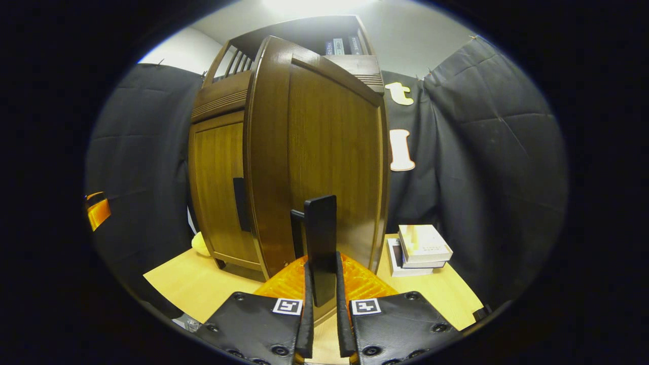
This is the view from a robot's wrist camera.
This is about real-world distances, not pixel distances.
how far between the spot at pixel (x=438, y=216) and the spot at pixel (x=215, y=89)
Answer:
Approximately 0.245m.
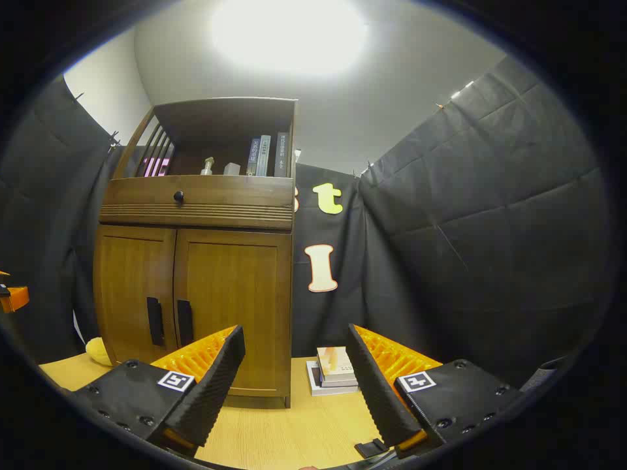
how far between the spot at pixel (x=315, y=302) and the spot at pixel (x=309, y=329)
Answer:
Approximately 0.183m.
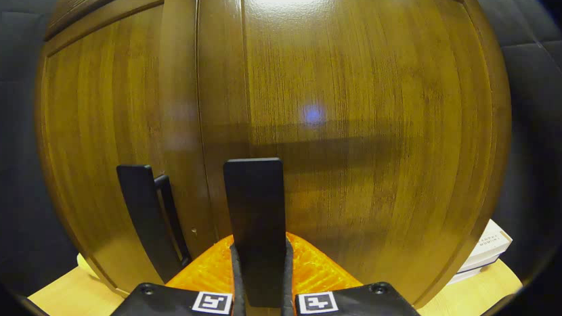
how far between the spot at pixel (x=397, y=97) and the spot at pixel (x=428, y=221)
Answer:
Approximately 0.121m.
